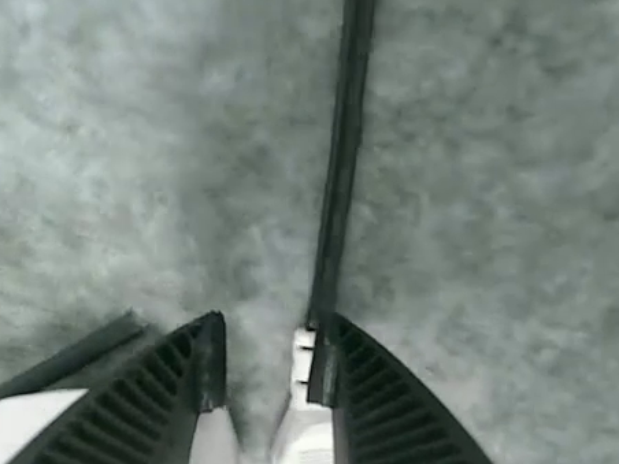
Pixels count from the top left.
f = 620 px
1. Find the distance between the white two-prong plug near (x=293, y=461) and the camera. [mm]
124 mm or so.
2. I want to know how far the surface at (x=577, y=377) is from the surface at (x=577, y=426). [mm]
Straight line: 11 mm.
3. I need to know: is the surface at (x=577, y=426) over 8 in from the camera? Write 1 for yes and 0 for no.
0
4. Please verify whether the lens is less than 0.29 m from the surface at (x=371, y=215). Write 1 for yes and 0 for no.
1
